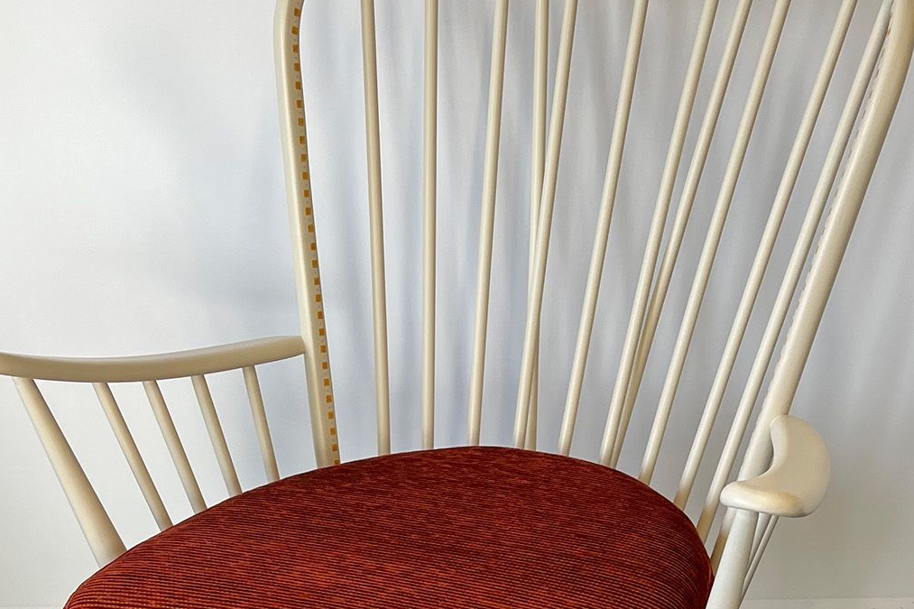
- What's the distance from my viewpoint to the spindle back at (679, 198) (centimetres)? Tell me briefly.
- Close to 171 centimetres.
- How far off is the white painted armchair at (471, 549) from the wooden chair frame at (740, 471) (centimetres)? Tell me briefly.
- roughly 25 centimetres
